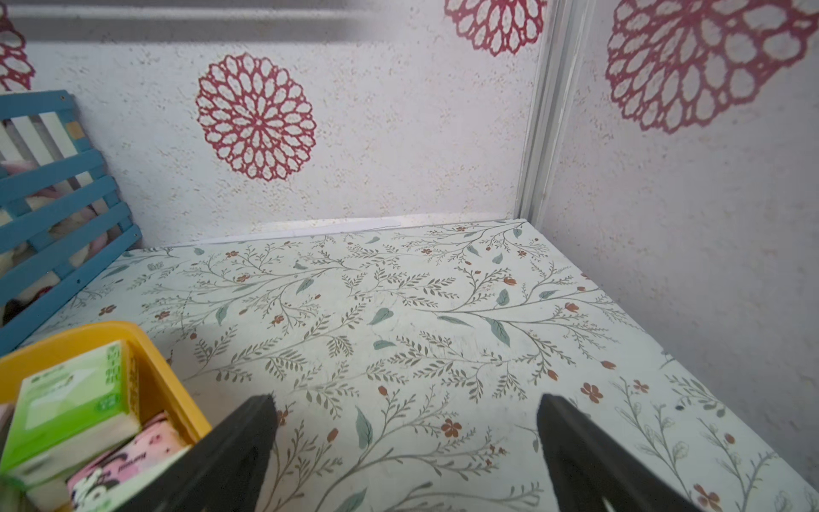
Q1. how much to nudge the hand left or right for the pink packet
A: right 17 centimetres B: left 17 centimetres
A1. B: left 17 centimetres

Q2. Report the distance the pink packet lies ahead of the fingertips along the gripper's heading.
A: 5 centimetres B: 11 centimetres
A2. A: 5 centimetres

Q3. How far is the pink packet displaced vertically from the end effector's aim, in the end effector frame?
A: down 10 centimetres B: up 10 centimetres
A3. A: down 10 centimetres

